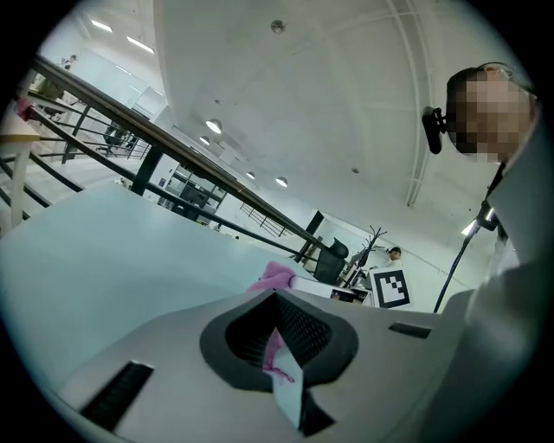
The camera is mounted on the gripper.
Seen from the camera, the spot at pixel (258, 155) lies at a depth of 5.3 m.
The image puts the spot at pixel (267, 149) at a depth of 4.7 m.
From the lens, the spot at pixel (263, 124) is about 3.5 m away.
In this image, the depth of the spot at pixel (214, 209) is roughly 7.4 m.
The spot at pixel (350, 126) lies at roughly 2.4 m from the camera.
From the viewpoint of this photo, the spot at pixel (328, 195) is 4.9 m away.
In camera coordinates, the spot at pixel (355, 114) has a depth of 2.0 m.
